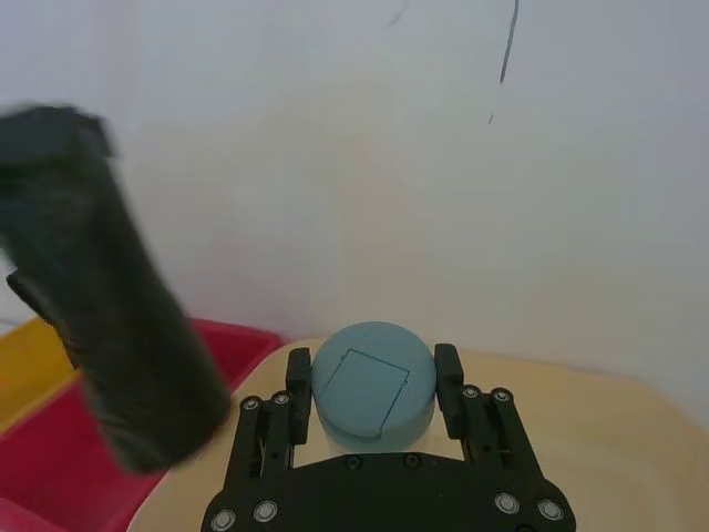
* **straight-line distance the round blue-grey cap at (371, 392) to pixel (243, 303):** 0.35 m
* **camera-to-round blue-grey cap at (371, 392) distance:** 0.15 m
* **pixel (447, 205) vs pixel (215, 210) farther:** Pixel (215, 210)
* **lens-to-pixel (47, 348) distance:** 0.58 m
* **pixel (243, 303) distance from lens:** 0.48 m
* **viewer distance to pixel (454, 232):** 0.34 m
* **pixel (615, 321) camera range:** 0.33 m
